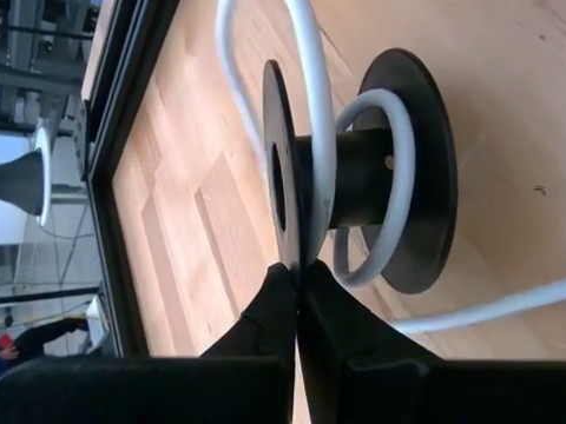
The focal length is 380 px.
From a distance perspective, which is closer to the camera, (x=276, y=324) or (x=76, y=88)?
(x=276, y=324)

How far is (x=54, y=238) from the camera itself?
4.105m

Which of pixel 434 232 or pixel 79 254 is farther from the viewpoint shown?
pixel 79 254

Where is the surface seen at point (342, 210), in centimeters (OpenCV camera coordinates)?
(1.7, 0.0, 10.9)

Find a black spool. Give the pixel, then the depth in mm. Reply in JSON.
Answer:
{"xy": [377, 165], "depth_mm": 108}

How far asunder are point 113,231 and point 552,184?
0.346 metres

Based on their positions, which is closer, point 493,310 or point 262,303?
point 262,303

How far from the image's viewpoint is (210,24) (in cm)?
22.9

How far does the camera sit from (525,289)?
10.3 centimetres

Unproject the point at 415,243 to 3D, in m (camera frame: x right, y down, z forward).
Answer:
(0.036, 0.009, 0.106)

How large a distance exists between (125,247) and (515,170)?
0.326 m

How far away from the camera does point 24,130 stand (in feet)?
9.826

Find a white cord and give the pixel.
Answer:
(321, 130)

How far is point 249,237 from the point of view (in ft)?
0.652

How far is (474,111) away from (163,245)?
23.2cm

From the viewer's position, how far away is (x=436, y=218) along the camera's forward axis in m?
0.098

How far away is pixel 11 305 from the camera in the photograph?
226.8 centimetres

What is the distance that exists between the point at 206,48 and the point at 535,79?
0.184 meters

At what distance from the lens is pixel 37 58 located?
1893mm
